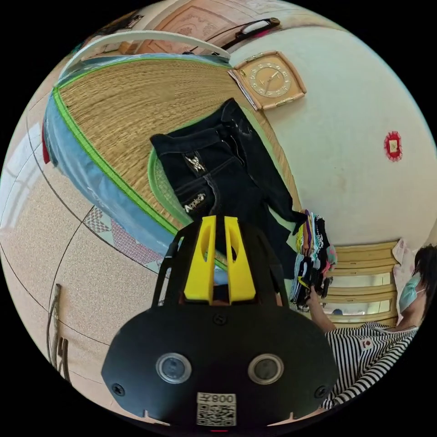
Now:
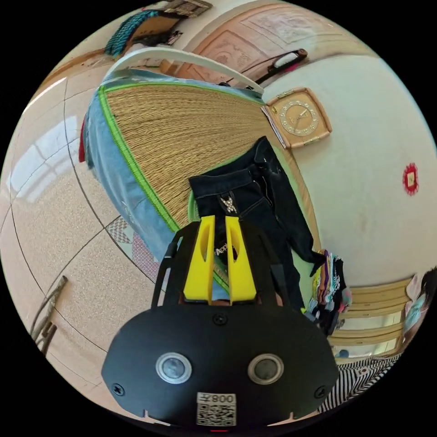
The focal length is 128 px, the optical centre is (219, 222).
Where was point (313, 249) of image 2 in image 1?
[293, 209]
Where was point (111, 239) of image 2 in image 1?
[90, 231]
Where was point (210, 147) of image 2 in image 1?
[168, 112]
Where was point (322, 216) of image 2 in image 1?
[300, 177]
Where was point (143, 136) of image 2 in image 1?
[95, 117]
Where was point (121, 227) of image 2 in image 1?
[97, 217]
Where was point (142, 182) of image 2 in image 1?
[97, 159]
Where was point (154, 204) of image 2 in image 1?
[111, 178]
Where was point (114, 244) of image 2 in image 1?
[95, 235]
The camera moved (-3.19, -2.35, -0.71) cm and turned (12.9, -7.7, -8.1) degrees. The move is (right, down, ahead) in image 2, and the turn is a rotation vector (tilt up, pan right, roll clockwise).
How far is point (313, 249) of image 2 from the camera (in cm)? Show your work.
Match in image 1: (293, 209)
Lens distortion: too large to triangulate
Estimated depth ≈ 89.6 cm
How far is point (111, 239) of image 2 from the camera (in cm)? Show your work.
Match in image 1: (90, 231)
Lens distortion: too large to triangulate
Estimated depth ≈ 56.9 cm
